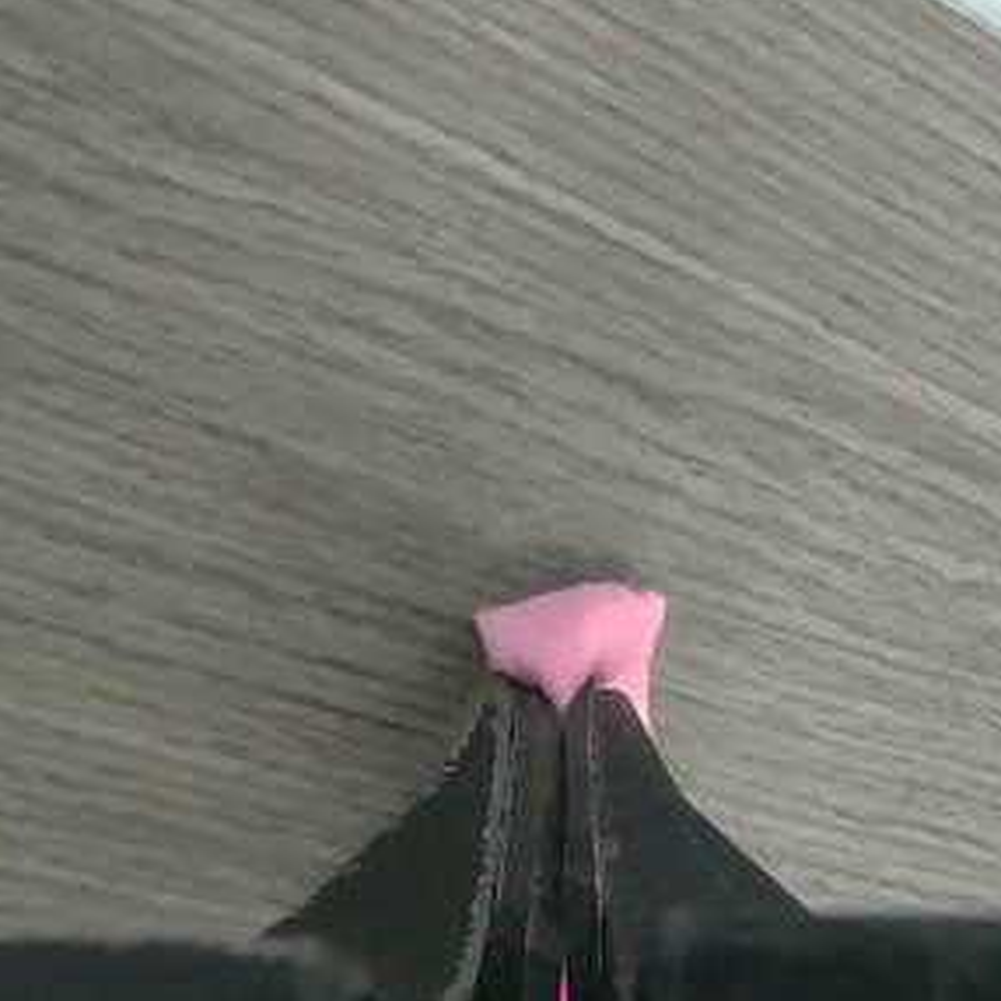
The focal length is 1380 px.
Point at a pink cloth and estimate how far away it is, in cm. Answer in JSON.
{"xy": [579, 638], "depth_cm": 14.4}
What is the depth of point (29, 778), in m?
0.135
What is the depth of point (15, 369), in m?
0.131
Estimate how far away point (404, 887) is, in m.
0.087
